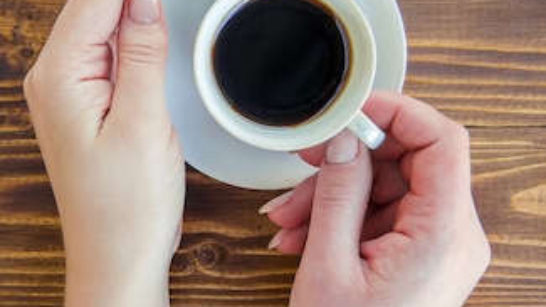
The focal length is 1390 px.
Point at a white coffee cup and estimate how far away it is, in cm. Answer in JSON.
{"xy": [286, 61], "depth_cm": 70.5}
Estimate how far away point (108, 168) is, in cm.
69.2
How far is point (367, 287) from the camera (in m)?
0.684
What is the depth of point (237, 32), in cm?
69.7
